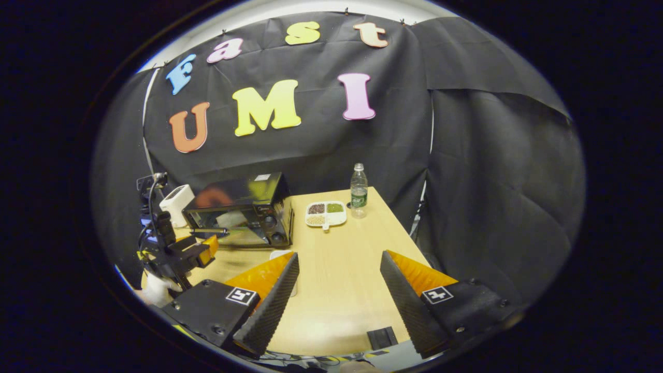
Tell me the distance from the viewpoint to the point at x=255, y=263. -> 16.8 inches
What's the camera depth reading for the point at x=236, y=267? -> 16.0 inches
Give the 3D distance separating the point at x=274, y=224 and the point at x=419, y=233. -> 40.4 inches
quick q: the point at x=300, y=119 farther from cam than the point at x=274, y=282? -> yes
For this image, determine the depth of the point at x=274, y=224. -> 16.9 inches
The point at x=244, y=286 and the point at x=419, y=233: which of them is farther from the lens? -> the point at x=419, y=233
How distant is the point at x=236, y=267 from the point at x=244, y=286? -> 18.2 inches
